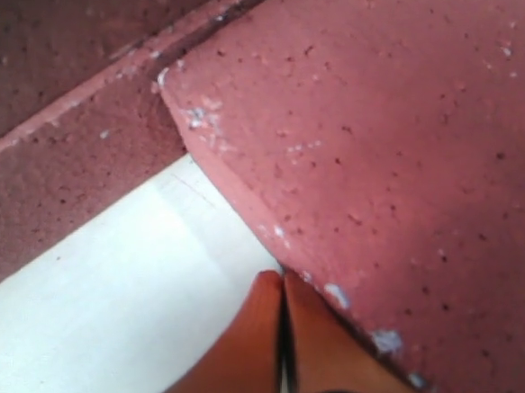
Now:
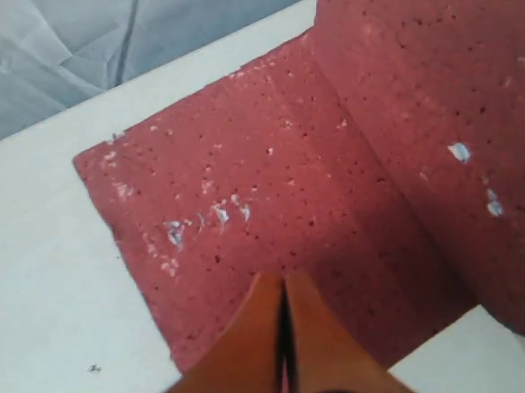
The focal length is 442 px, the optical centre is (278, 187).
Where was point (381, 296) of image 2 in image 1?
out of view
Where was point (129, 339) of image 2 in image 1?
out of view
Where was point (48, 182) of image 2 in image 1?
out of view
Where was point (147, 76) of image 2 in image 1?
out of view
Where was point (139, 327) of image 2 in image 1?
out of view
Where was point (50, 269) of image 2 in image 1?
out of view
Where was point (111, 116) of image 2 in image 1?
out of view
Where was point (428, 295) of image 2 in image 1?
out of view
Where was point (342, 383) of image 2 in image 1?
on the gripper
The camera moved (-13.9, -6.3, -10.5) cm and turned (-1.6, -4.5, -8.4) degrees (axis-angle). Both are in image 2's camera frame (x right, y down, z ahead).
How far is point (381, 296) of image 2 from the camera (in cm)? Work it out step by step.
Match in image 1: out of view, so can't triangulate
Estimated depth ≈ 14.6 cm
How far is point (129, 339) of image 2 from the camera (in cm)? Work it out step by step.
Match in image 1: out of view, so can't triangulate
Estimated depth ≈ 24.4 cm
